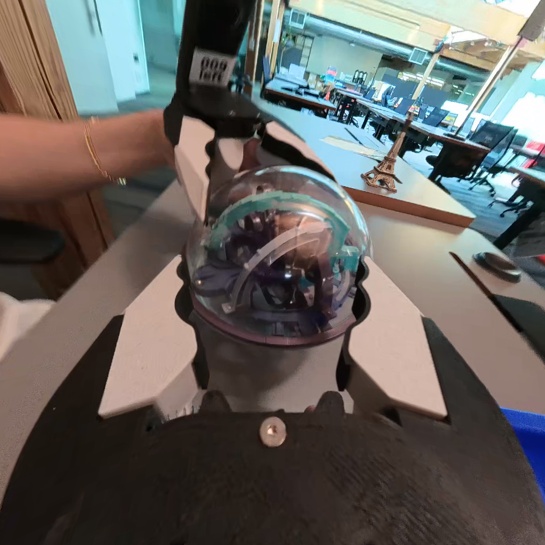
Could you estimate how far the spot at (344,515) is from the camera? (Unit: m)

The camera is 0.039m from the spot at (344,515).

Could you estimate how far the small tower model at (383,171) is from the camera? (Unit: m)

The camera is 0.614m from the small tower model at (383,171).

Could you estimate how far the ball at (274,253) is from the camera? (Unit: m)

The camera is 0.129m from the ball at (274,253).

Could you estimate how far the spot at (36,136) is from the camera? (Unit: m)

The camera is 0.251m from the spot at (36,136).

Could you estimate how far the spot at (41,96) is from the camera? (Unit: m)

The camera is 0.487m from the spot at (41,96).

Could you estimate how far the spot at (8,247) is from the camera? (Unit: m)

The camera is 0.294m from the spot at (8,247).

